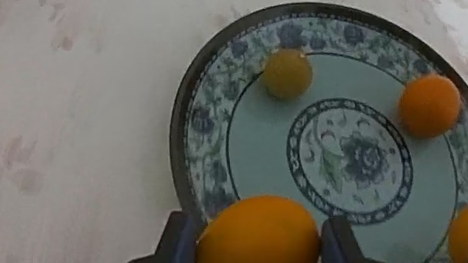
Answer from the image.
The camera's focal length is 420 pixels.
- One statement says the blue-patterned plate at (334,151) is right of the image centre; another says it is left. Which should be accepted, the second or the first?
Options: the first | the second
- the first
- From the viewpoint of someone looking back toward the camera, is the small yellow-green fruit at (289,71) right of the orange at (429,105)?
Options: no | yes
- yes
- A box must be placed so both the orange at (429,105) and the small yellow-green fruit at (289,71) are to its left in the image. Which one should it sit just beside, the orange at (429,105) or the small yellow-green fruit at (289,71)?
Options: the orange | the small yellow-green fruit
- the orange
